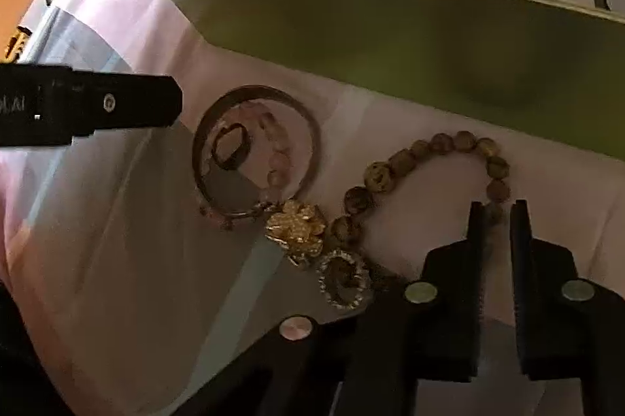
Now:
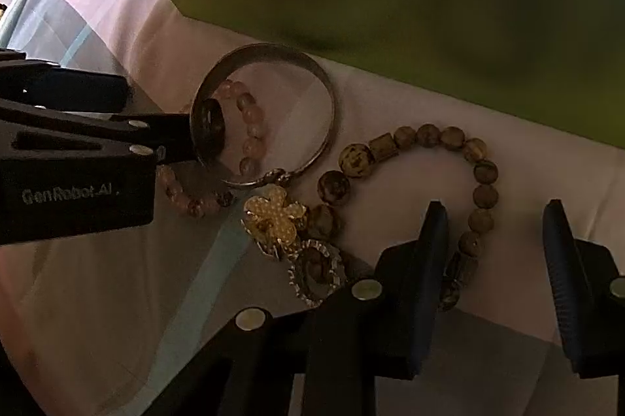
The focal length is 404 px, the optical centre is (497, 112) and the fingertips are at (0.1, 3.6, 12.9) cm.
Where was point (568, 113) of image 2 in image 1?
[575, 130]
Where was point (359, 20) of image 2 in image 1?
[375, 50]
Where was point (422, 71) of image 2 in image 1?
[435, 93]
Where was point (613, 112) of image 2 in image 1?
[619, 129]
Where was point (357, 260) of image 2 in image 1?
[379, 266]
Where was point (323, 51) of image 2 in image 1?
[341, 76]
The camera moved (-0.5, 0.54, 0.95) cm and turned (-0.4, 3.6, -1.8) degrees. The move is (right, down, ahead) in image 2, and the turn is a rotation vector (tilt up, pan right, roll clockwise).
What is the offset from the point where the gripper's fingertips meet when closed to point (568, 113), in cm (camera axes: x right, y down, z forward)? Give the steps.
Match in image 1: (575, 130)
Lens distortion: small
Without the rotation = (575, 130) rotated by (0.4, -3.6, 1.8) degrees = (548, 129)
Shift in x = 548 - 568 = -20 px
Pixels from centre = 548 - 497 = 51 px
Depth = (focal length * move right - pixels from centre * move ahead) / shift = (404 * (-0.5) - 51 * 0.95) / (-20) = (-202 - 48.45) / (-20) = -250.45 / (-20) = 12.5 cm
Right of the camera = (x - centre x) * depth / focal length = (568 - 497) * 12.5 / 404 = 2.2 cm
Down from the camera = (y - centre y) * depth / focal length = (113 - 112) * 12.5 / 404 = 0.0 cm
From the fingertips = (right, down, depth) - fingertips = (2.2, 0.0, 12.5) - (0.1, 3.6, 12.9) = (2.1, -3.6, -0.4) cm
Is that point where the fingertips would close? no
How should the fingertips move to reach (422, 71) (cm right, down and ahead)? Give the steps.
Match in image 1: (435, 93)
Lens distortion: small
Without the rotation = (435, 93) rotated by (0.4, -3.6, 1.8) degrees = (409, 88)
Shift in y = 88 - 71 = 17 px
Pixels from centre = 88 - 112 = -24 px
Depth = (focal length * move down - pixels from centre * move ahead) / shift = (404 * 0.54 - (-24) * 0.95) / 17 = (218.16 - (-22.8)) / 17 = 240.96 / 17 = 14.2 cm
Right of the camera = (x - centre x) * depth / focal length = (422 - 497) * 14.2 / 404 = -2.6 cm
Down from the camera = (y - centre y) * depth / focal length = (71 - 112) * 14.2 / 404 = -1.4 cm
From the fingertips = (right, down, depth) - fingertips = (-2.6, -1.4, 14.2) - (0.1, 3.6, 12.9) = (-2.7, -5.0, 1.3) cm
Is that point where the fingertips would close? no
